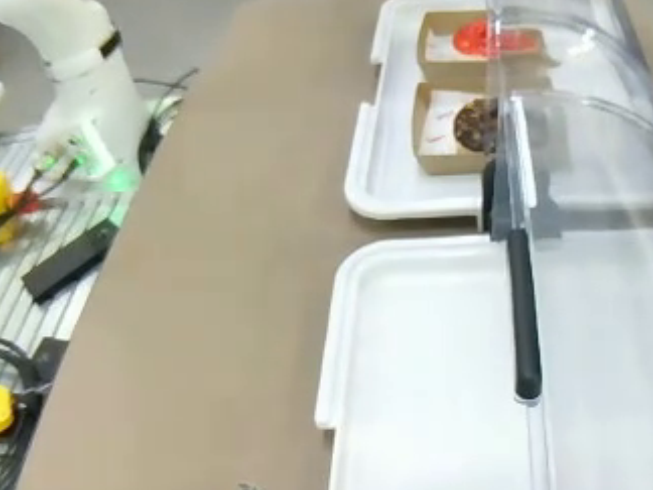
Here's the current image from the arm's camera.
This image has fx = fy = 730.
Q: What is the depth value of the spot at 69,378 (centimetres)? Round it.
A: 61 centimetres
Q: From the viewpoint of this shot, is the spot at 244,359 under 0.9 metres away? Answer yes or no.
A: yes
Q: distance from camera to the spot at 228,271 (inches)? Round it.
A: 26 inches
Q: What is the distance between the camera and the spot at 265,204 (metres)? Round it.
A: 0.72 metres
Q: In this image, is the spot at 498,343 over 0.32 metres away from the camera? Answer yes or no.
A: yes
